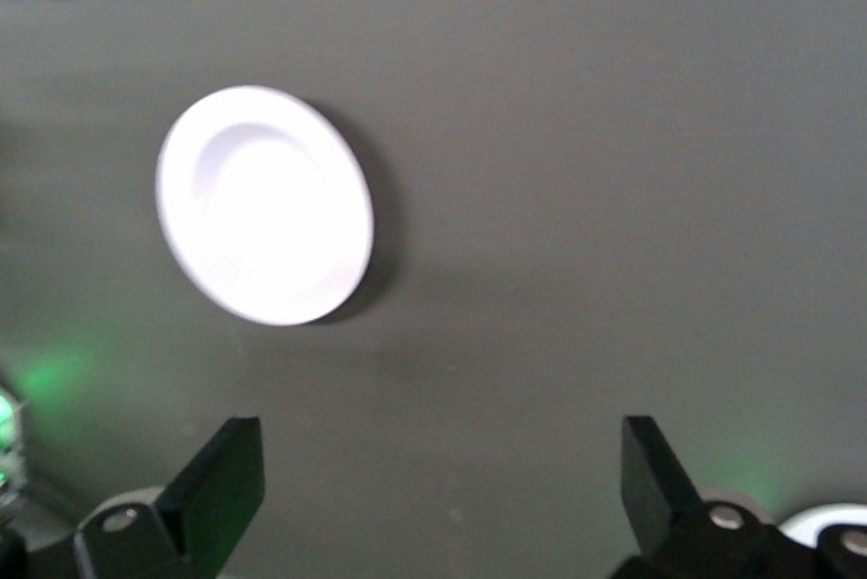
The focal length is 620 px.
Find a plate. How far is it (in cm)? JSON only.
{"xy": [263, 199], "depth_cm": 57.1}
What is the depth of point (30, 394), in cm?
76.4
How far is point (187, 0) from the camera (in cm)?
54.8
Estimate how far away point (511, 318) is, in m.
0.538
